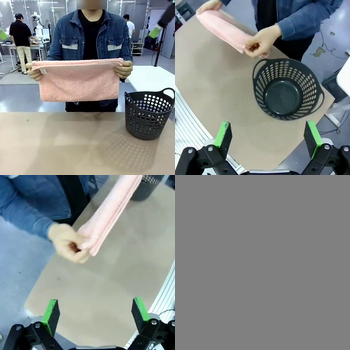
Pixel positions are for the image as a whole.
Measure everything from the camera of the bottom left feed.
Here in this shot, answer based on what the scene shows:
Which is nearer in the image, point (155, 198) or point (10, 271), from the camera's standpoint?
point (155, 198)

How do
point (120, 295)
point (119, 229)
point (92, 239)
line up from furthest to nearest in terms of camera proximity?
point (119, 229)
point (120, 295)
point (92, 239)

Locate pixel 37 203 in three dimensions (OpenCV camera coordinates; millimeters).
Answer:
(-229, -267, 534)

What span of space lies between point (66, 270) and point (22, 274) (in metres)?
1.237

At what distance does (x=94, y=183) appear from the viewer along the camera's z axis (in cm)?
158.5

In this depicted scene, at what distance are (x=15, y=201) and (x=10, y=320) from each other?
1.752 metres

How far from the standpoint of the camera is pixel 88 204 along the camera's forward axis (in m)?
0.757

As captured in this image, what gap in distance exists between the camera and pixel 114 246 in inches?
27.35

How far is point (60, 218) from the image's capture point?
694mm

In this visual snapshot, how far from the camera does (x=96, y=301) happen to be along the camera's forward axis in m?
0.655

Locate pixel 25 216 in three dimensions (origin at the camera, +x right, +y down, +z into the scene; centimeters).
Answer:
(-22.3, -16.3, 41.8)

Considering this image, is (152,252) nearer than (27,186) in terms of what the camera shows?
No

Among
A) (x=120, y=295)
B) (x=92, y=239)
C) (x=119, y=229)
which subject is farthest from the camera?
(x=119, y=229)

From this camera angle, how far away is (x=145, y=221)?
2.299 feet

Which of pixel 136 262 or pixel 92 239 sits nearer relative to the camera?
pixel 92 239

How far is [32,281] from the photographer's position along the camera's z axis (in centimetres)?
162.9

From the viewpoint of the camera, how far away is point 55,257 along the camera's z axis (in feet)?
2.353

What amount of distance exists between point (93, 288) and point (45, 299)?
0.876ft

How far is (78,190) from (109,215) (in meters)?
0.342

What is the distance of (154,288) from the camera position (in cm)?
63.5

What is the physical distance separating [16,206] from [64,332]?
64.3 cm

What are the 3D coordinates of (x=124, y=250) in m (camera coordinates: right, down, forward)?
(0.196, -0.064, 0.685)

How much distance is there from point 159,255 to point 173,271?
0.776 feet
